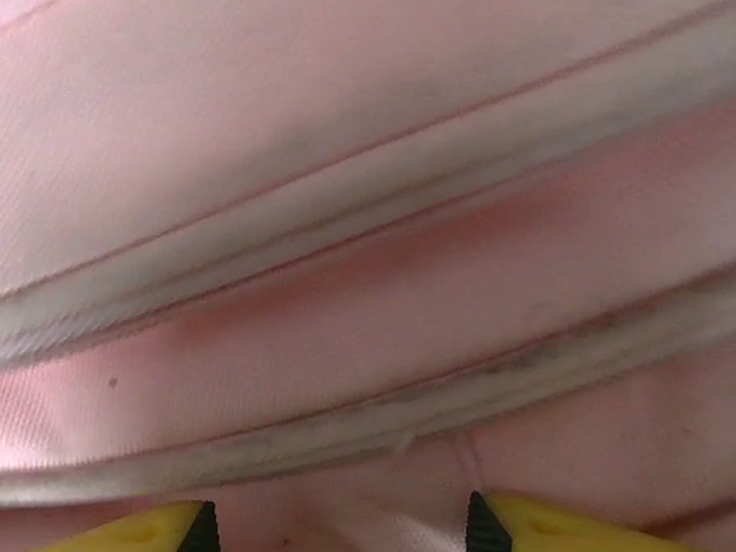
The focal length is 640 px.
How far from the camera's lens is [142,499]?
0.10 meters

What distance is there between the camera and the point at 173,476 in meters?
0.10

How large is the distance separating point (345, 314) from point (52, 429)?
0.177 feet

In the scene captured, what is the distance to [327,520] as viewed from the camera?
10.4 cm

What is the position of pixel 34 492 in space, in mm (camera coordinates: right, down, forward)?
(-57, 37, 104)

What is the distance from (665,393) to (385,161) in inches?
2.13

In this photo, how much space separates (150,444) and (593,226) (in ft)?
0.26

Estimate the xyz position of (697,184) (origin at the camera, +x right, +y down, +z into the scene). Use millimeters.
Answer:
(45, -13, 90)

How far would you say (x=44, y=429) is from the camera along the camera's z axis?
0.342ft

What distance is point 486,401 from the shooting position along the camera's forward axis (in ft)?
0.32

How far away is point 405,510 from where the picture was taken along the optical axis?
0.10 metres

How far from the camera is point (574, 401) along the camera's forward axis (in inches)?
3.86

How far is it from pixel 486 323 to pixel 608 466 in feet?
0.09

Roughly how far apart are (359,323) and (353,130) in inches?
1.18

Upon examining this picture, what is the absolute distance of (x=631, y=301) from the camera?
0.311 ft

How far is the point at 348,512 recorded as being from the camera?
103mm

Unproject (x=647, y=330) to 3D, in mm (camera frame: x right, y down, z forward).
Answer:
(41, 8, 94)

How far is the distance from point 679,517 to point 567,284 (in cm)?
3.9
